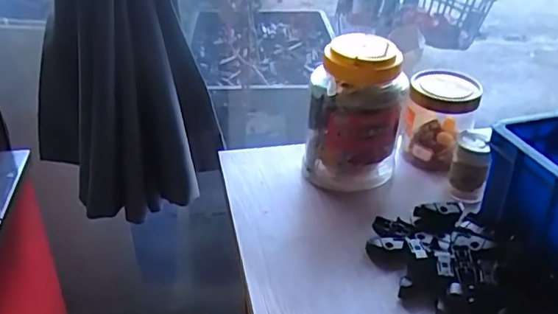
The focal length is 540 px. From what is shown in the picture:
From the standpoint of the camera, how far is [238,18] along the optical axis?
3.482 ft

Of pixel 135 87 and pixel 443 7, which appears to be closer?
pixel 135 87

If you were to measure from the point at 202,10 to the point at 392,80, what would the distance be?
918mm

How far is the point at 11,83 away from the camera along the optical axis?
1062mm

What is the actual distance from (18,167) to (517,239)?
0.671 meters

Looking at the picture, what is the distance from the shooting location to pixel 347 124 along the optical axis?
2.011 feet

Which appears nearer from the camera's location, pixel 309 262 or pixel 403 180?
pixel 309 262

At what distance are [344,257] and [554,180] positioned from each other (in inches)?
8.47

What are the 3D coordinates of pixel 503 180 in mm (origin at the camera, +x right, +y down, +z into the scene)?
(233, 24, 564)

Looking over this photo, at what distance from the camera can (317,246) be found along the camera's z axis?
1.947ft

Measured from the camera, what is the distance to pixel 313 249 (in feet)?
1.934

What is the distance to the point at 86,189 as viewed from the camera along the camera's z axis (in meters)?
0.804

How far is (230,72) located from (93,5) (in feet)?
2.772

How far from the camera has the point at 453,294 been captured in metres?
0.489

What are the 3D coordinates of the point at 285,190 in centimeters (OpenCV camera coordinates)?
(0.9, 4.1, 66.6)

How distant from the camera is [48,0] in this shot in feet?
2.707

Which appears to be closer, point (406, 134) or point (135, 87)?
point (135, 87)

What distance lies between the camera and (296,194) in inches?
25.96

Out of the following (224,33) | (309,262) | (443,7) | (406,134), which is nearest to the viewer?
(309,262)

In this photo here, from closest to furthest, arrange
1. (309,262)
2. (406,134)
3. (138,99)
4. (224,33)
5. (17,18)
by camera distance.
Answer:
(309,262), (138,99), (406,134), (17,18), (224,33)

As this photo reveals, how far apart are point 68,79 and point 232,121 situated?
21.49 inches

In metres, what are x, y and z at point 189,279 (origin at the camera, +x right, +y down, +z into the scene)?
(-0.230, 0.315, 1.395)

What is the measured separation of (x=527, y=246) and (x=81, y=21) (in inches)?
19.34
